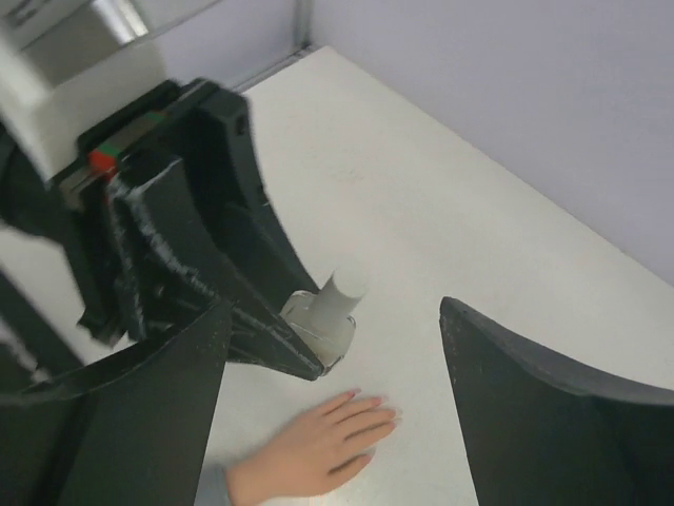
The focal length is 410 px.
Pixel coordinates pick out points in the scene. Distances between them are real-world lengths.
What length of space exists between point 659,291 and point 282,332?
74.6cm

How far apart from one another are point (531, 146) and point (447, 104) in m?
0.17

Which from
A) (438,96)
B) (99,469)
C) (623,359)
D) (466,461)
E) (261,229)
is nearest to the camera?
(99,469)

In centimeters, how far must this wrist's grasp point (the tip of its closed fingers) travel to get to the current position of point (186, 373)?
5.9

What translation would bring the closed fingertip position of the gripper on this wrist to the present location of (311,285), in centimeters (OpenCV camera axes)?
(-1.2, -0.5, 5.0)

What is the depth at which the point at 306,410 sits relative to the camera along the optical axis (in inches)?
19.93

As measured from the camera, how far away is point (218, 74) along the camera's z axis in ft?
2.59

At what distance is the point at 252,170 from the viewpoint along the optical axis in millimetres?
173

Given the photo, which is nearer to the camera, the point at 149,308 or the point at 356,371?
the point at 149,308

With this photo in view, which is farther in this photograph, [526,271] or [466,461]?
[526,271]

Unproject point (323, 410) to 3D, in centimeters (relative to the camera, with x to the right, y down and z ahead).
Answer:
(-1.7, 18.2, 49.1)

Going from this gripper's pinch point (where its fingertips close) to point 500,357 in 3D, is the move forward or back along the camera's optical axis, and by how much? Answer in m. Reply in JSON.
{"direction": "back", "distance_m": 0.055}

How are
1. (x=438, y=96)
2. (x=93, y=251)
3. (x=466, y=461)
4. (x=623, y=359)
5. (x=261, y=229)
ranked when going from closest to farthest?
(x=93, y=251) → (x=261, y=229) → (x=466, y=461) → (x=623, y=359) → (x=438, y=96)

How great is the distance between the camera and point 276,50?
2.838 feet

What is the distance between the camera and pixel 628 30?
0.52 metres

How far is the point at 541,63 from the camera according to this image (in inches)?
23.86

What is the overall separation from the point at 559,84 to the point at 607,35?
84 mm

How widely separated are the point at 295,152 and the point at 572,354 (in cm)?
53.7

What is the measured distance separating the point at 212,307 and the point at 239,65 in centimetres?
80.7

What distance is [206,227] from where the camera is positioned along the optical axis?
0.19 metres

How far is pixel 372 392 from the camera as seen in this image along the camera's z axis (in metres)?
0.53

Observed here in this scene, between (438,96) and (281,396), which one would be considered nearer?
(281,396)

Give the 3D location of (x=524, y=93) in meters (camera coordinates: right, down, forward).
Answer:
(0.297, -0.262, 0.649)

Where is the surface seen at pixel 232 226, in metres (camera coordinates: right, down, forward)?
(-0.047, -0.014, 0.182)

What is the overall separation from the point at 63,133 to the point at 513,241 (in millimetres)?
674

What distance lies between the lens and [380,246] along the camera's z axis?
638 mm

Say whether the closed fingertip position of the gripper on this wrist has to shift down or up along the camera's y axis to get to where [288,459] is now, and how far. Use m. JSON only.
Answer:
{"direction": "down", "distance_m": 0.200}
